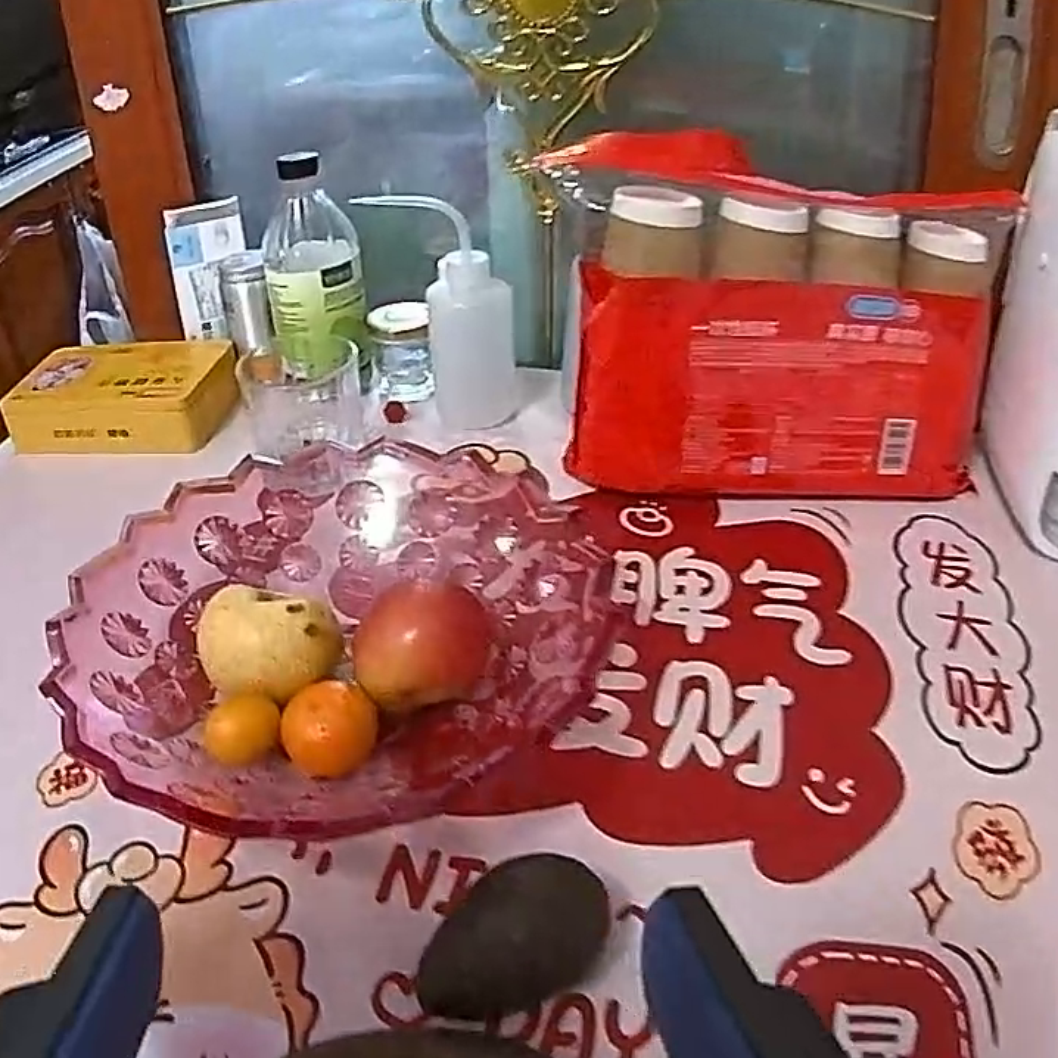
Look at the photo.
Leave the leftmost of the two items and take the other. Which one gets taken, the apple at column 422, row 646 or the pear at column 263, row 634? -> The apple.
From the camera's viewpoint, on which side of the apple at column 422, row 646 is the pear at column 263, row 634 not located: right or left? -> Right.
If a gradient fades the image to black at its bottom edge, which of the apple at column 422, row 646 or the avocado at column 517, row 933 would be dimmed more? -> The avocado.
